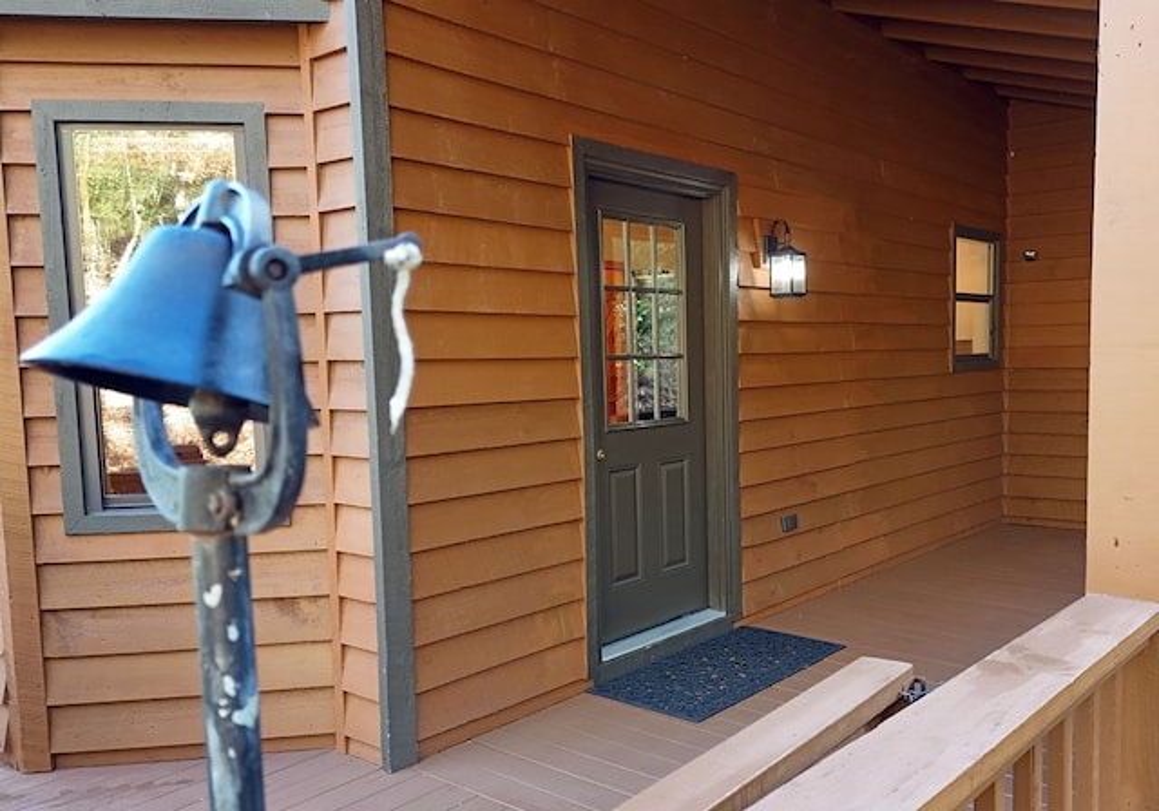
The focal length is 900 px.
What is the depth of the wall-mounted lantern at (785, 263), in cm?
434.0
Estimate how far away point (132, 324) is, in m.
0.653
